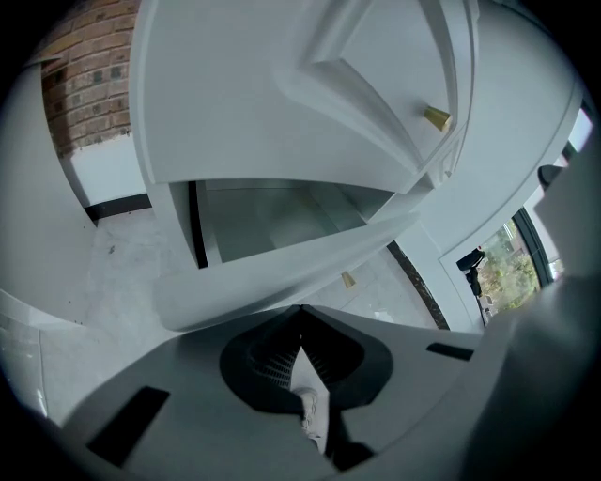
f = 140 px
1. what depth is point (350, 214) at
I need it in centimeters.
36.5 centimeters.
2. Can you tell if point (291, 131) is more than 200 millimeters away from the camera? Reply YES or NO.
NO
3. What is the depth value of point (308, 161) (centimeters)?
The depth is 8.8 centimeters.
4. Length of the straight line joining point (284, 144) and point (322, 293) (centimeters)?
Around 66.5 centimeters.
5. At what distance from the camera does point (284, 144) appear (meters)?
Roughly 0.070 meters from the viewpoint.
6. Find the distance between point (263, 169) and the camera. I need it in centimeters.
I'd estimate 7.7 centimeters.
